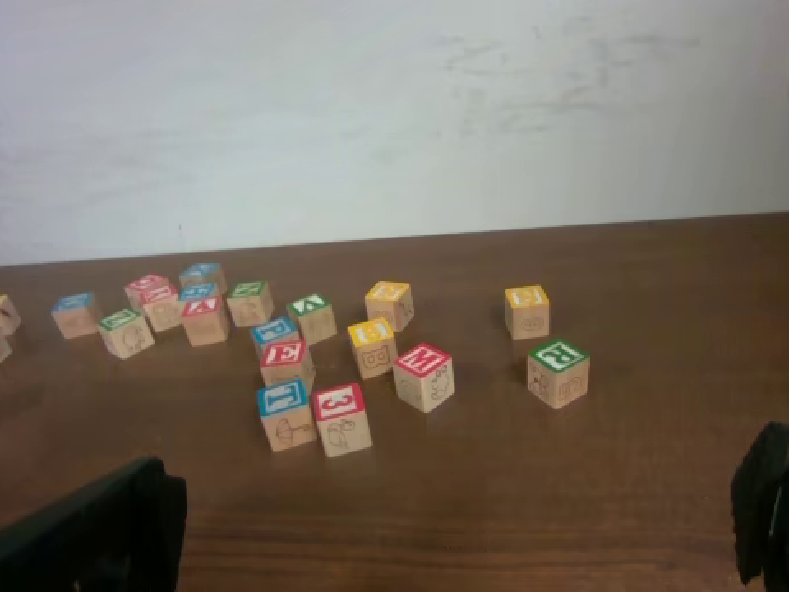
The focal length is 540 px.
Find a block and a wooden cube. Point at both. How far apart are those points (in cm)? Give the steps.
Block: pixel (344, 430), depth ≈ 33.0 cm
Wooden cube: pixel (424, 379), depth ≈ 35.1 cm
Gap across the image ≈ 5.7 cm
Depth gap = 35.1 - 33.0 = 2.1 cm
Distance = sqrt(gap across the image^2 + depth gap^2) = sqrt(5.7^2 + 2.1^2) = 6.1 cm
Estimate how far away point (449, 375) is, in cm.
36.6
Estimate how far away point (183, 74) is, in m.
0.554
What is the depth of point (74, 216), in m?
0.642
